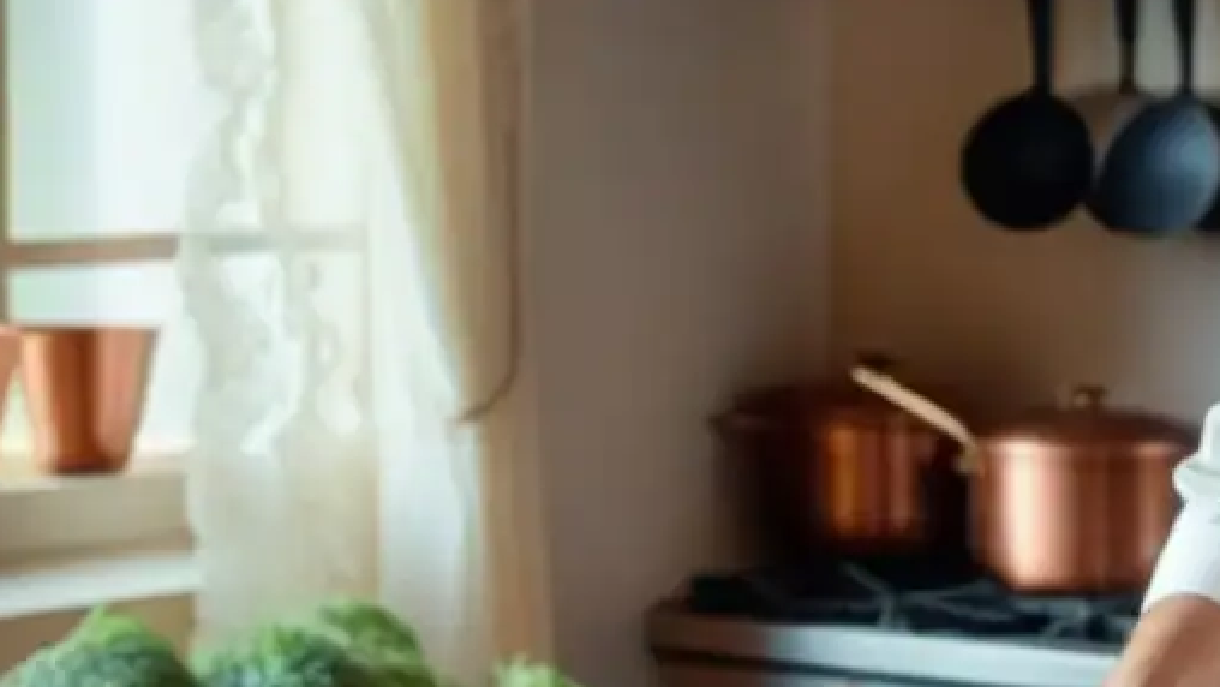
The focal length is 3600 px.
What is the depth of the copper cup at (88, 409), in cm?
349.8
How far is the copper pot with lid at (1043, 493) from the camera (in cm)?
372.9
